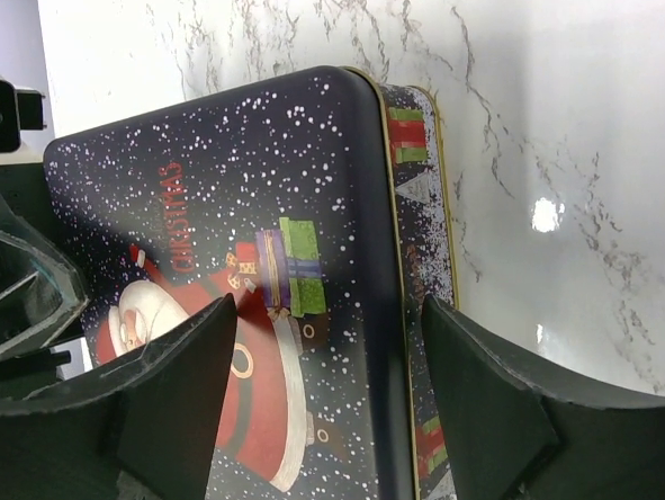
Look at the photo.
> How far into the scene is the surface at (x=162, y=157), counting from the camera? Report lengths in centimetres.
17.1 cm
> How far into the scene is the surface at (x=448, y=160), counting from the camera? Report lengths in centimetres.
16.6 cm
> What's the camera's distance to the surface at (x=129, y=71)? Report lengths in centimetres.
39.3 cm
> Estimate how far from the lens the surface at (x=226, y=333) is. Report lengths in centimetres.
13.6 cm
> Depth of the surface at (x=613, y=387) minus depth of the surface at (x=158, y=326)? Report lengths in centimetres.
-11.9 cm
